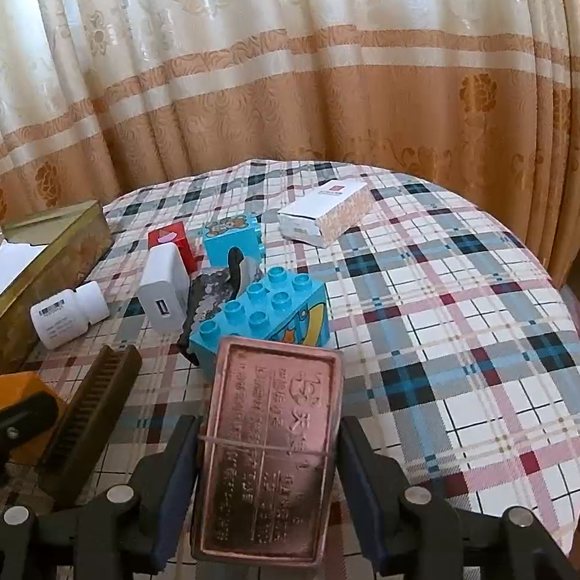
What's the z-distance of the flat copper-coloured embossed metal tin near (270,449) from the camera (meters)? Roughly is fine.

0.11m or so.

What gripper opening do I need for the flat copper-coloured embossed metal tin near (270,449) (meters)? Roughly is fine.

Looks like 0.04m.

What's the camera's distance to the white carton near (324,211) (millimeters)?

The depth is 260mm.

